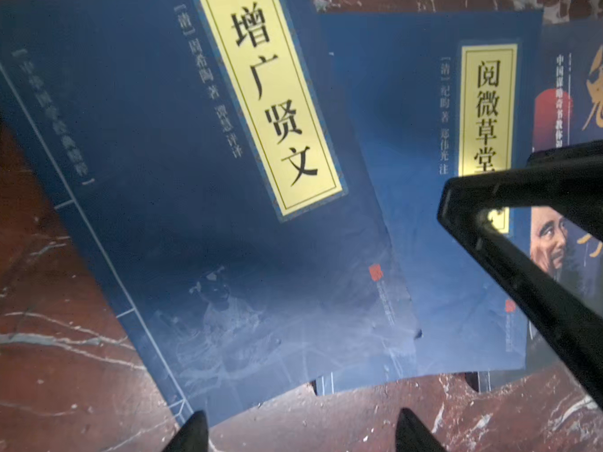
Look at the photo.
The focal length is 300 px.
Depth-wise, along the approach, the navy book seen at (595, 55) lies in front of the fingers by 155 mm.
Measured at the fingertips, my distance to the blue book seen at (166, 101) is 125 mm.
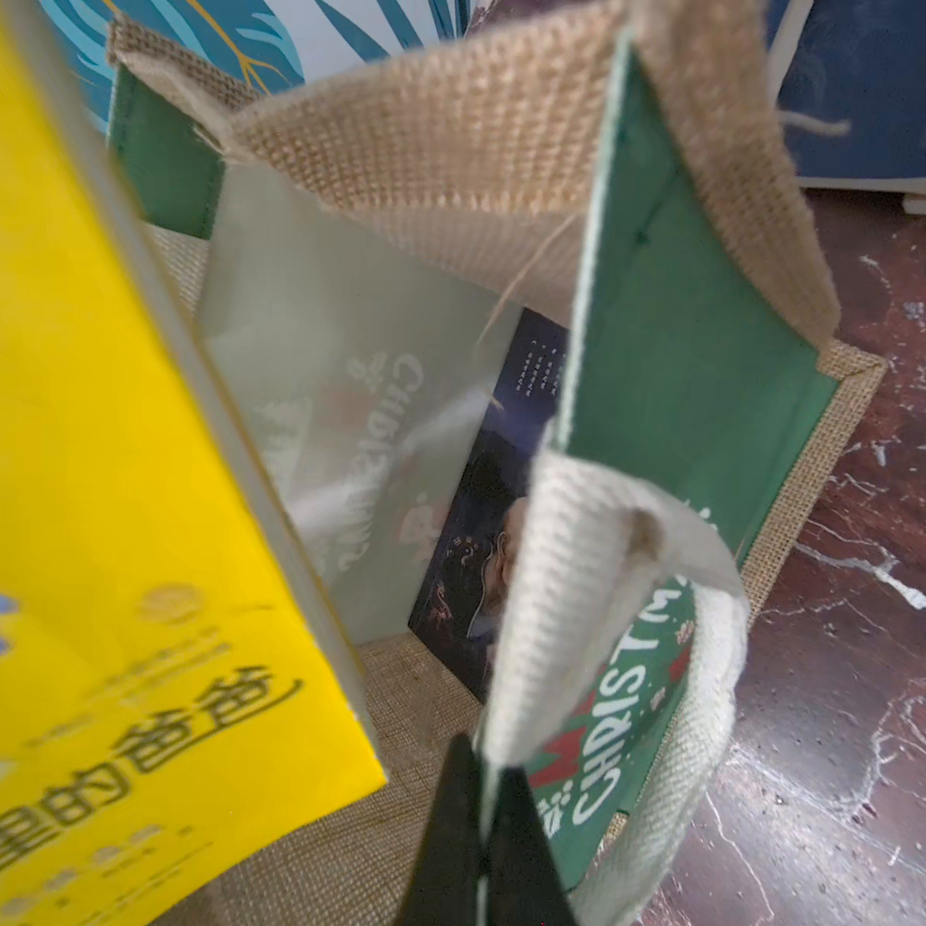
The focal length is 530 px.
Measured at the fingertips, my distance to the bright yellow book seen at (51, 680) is 69 mm.
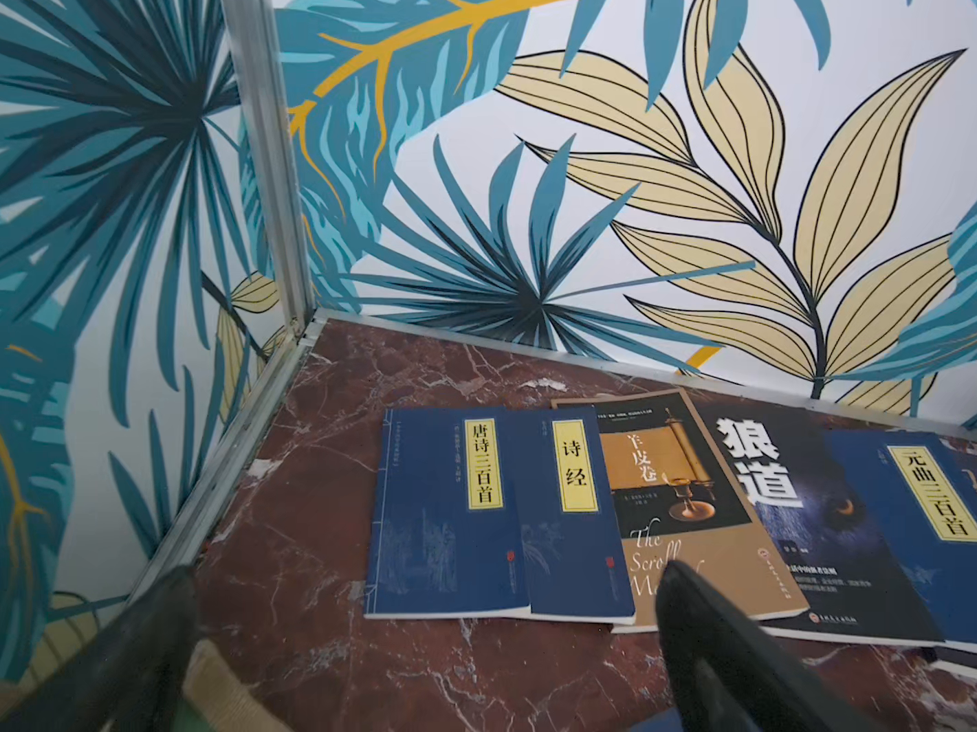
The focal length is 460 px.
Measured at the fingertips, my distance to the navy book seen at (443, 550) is 321 mm.
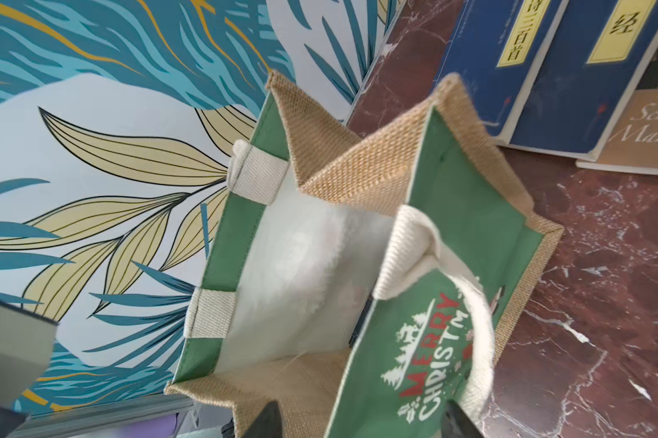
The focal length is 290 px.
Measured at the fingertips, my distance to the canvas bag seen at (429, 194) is 93 mm.
